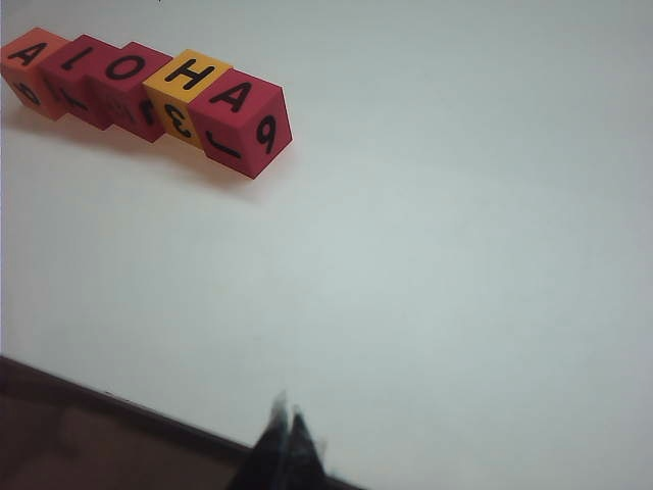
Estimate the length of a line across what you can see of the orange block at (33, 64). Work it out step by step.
True size ≈ 7.0 cm
Edges: (32, 109), (35, 28)
Size in pixels = sqrt((35 - 32)^2 + (109 - 28)^2) = 81 px
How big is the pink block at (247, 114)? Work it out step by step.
True size ≈ 7.8 cm
Edges: (207, 155), (276, 86)
Size in pixels = sqrt((276 - 207)^2 + (155 - 86)^2) = 98 px
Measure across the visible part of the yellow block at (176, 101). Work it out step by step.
True size ≈ 6.8 cm
Edges: (166, 131), (195, 51)
Size in pixels = sqrt((195 - 166)^2 + (131 - 51)^2) = 85 px
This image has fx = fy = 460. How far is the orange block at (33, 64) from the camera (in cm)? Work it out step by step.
Depth = focal length * true size / size in pixels = 460 * 7.0 / 81 = 39.8 cm
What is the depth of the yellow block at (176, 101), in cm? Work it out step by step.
Depth = focal length * true size / size in pixels = 460 * 6.8 / 85 = 36.8 cm
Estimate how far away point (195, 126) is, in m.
0.347
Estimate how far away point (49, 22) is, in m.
0.515
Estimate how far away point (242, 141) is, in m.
0.326
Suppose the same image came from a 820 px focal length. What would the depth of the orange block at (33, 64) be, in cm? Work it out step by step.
Depth = focal length * true size / size in pixels = 820 * 7.0 / 81 = 70.9 cm
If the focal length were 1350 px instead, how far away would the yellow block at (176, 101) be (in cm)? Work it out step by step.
Depth = focal length * true size / size in pixels = 1350 * 6.8 / 85 = 108.0 cm
